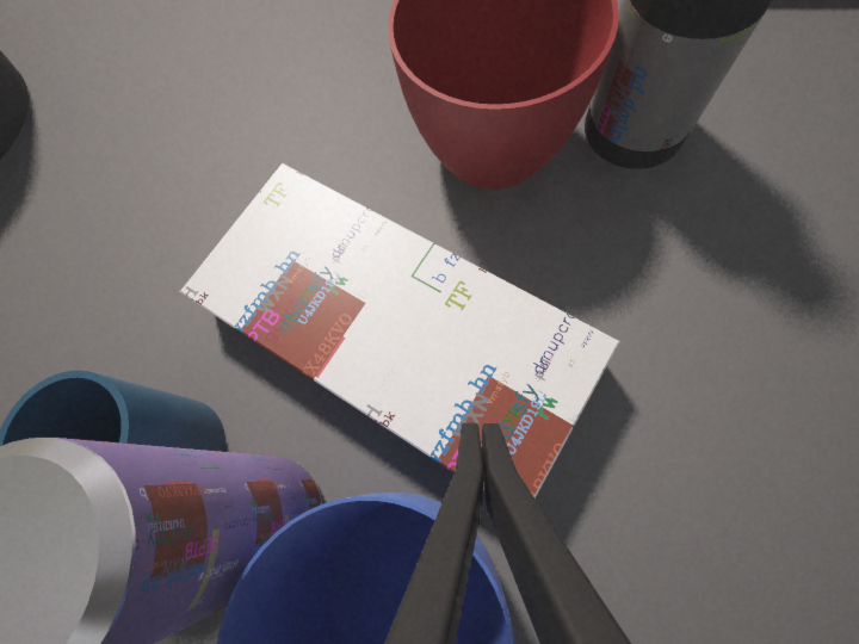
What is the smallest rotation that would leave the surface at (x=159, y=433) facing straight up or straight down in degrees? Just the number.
90
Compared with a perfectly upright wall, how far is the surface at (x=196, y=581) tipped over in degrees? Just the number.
0
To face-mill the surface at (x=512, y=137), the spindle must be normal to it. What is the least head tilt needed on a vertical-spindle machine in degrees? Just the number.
87
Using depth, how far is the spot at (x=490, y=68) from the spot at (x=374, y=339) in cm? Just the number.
17.0
